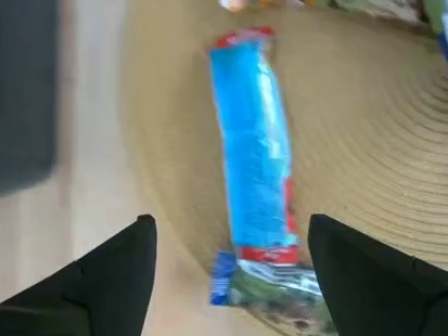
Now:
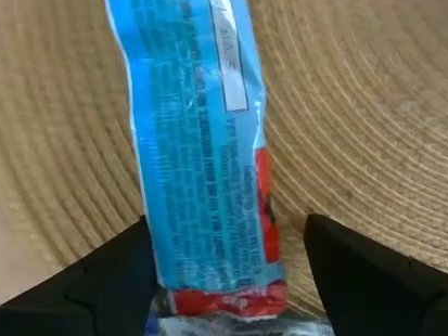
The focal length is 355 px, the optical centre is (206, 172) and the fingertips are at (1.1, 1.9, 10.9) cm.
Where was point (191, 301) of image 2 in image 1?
[250, 252]
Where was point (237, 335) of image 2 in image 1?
[276, 273]
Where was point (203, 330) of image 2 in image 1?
[259, 267]
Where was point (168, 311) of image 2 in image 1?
[241, 258]
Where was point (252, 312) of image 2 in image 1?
[281, 261]
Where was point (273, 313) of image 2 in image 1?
[292, 262]
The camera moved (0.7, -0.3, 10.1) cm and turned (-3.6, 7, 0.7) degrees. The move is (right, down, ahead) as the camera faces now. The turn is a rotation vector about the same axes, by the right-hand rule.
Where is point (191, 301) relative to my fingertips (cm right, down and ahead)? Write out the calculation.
Match in image 1: (250, 252)
Lens distortion: small
With the camera's turn undone = (250, 252) rotated by (3.6, -7, -0.7) degrees = (207, 228)
Parallax in y = 228 - 301 = -73 px
Pixels from centre = 228 - 172 = 56 px
Depth = (focal length × move down - pixels from centre × move ahead) / parallax = (355 × (-0.3) - 56 × 10.1) / (-73) = (-106.5 - 565.6) / (-73) = -672.1 / (-73) = 9.2 cm
Right of the camera = (x - centre x) × depth / focal length = (191 - 206) × 9.2 / 355 = -0.4 cm
Down from the camera = (y - centre y) × depth / focal length = (301 - 172) × 9.2 / 355 = 3.3 cm
From the fingertips = (right, down, depth) - fingertips = (-0.4, 3.3, 9.2) - (1.1, 1.9, 10.9) = (-1.5, 1.4, -1.7) cm
Between the fingers? yes
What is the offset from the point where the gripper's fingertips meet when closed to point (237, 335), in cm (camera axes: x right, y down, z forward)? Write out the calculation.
Match in image 1: (276, 273)
Lens distortion: small
With the camera's turn undone = (276, 273) rotated by (3.6, -7, -0.7) degrees = (232, 247)
Parallax in y = 247 - 335 = -88 px
Pixels from centre = 247 - 172 = 75 px
Depth = (focal length × move down - pixels from centre × move ahead) / parallax = (355 × (-0.3) - 75 × 10.1) / (-88) = (-106.5 - 757.5) / (-88) = -864 / (-88) = 9.8 cm
Right of the camera = (x - centre x) × depth / focal length = (237 - 206) × 9.8 / 355 = 0.9 cm
Down from the camera = (y - centre y) × depth / focal length = (335 - 172) × 9.8 / 355 = 4.5 cm
From the fingertips = (right, down, depth) - fingertips = (0.9, 4.5, 9.8) - (1.1, 1.9, 10.9) = (-0.2, 2.6, -1.1) cm
Between the fingers? no
